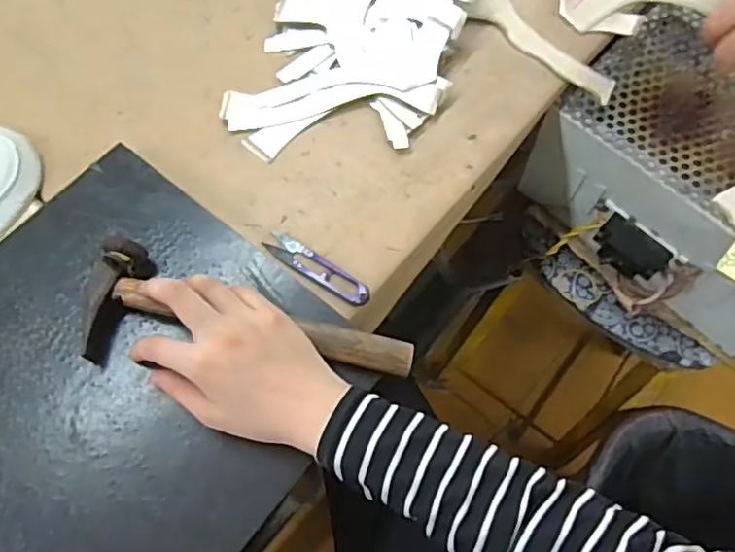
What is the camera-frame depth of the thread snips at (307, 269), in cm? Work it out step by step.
Edges: (262, 242), (363, 305)
True size across the line of sight ~ 9.7 cm
Apparent size = sqrt((363 - 262)**2 + (305 - 242)**2) = 119 px
Focal length ~ 610 px
Depth = focal length * true size / apparent size = 610 * 9.7 / 119 = 49.7 cm
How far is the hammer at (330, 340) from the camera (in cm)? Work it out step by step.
Edges: (83, 332), (414, 346)
True size across the line of sight ~ 23.6 cm
Apparent size = sqrt((414 - 83)**2 + (346 - 332)**2) = 331 px
Depth = focal length * true size / apparent size = 610 * 23.6 / 331 = 43.5 cm
